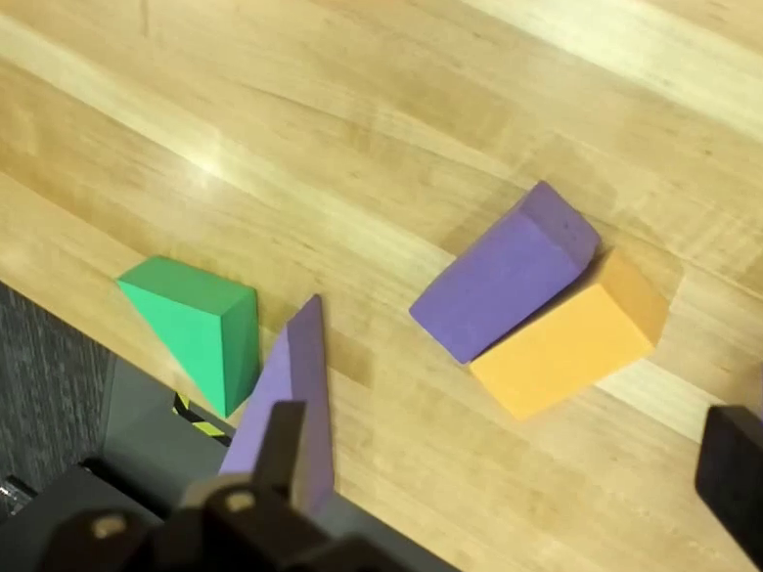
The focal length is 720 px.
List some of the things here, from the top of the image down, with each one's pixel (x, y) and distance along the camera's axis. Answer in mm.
1. purple block: [543, 244]; 282 mm
2. orange block: [612, 318]; 282 mm
3. green block: [208, 322]; 392 mm

